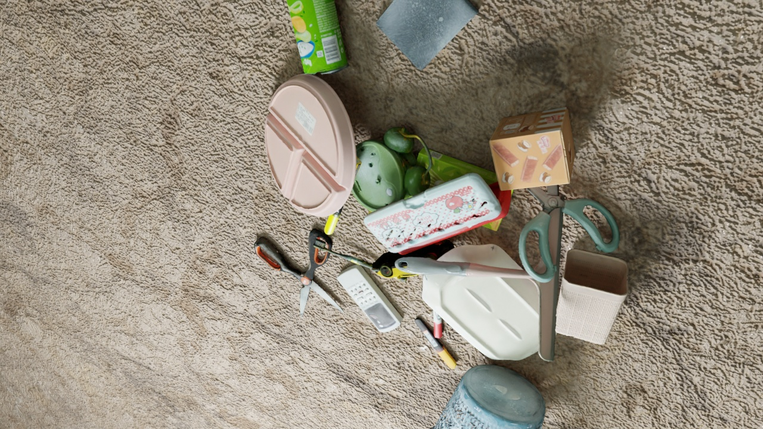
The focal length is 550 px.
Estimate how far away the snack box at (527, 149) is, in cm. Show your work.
Edge pixels: (491, 156), (573, 143)
Actual size across the line of sight ≈ 11.5 cm
Apparent size = sqrt((573 - 491)^2 + (156 - 143)^2) = 83 px
Depth = focal length * actual size / apparent size = 550 * 11.5 / 83 = 76.2 cm
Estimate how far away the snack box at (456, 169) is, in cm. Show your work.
Edge pixels: (416, 157), (501, 220)
Actual size across the line of sight ≈ 16.8 cm
Apparent size = sqrt((501 - 416)^2 + (220 - 157)^2) = 106 px
Depth = focal length * actual size / apparent size = 550 * 16.8 / 106 = 87.2 cm
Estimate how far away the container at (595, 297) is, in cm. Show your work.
Edge pixels: (601, 254), (583, 340)
Actual size across the line of sight ≈ 13.5 cm
Apparent size = sqrt((601 - 583)^2 + (340 - 254)^2) = 88 px
Depth = focal length * actual size / apparent size = 550 * 13.5 / 88 = 84.4 cm
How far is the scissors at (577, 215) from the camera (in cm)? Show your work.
Edge pixels: (520, 260), (613, 217)
Actual size across the line of sight ≈ 15.0 cm
Apparent size = sqrt((613 - 520)^2 + (260 - 217)^2) = 102 px
Depth = focal length * actual size / apparent size = 550 * 15.0 / 102 = 80.9 cm
